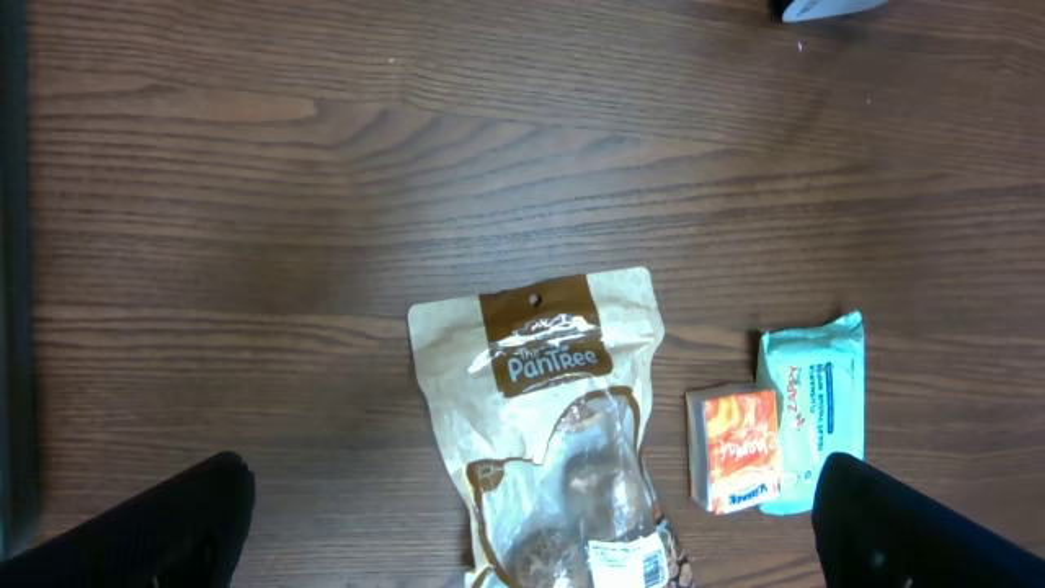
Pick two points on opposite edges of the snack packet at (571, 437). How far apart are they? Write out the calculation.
True size ≈ 12.8 cm
Edges: (442, 454), (644, 428)
Size in the image = √((644 - 442)² + (454 - 428)²) = 204 px
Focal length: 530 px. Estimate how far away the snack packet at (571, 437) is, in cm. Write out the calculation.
Depth = focal length × true size / size in the image = 530 × 12.8 / 204 = 33.3 cm
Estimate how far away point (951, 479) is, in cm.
40.1
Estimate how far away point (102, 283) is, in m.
0.283
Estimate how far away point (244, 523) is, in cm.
9.3
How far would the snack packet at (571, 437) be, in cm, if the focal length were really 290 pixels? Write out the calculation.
Depth = focal length × true size / size in the image = 290 × 12.8 / 204 = 18.2 cm
